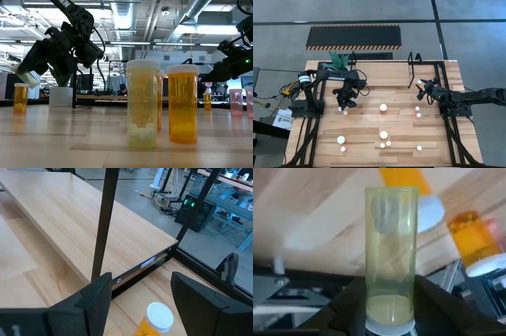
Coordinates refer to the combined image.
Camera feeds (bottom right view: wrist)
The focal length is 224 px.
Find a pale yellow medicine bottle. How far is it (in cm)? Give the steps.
Position in the image: (390, 252)
Edge pixels: (365, 261), (415, 261)
Size in the image = 415 - 365 = 50 px
True size ≈ 2.1 cm
Depth = focal length · true size / size in the image = 224 · 2.1 / 50 = 9.4 cm
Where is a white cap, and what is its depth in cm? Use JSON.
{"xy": [389, 318], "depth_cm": 9.7}
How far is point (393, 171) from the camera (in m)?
0.127
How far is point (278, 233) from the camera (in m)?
0.192
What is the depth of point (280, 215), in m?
0.173
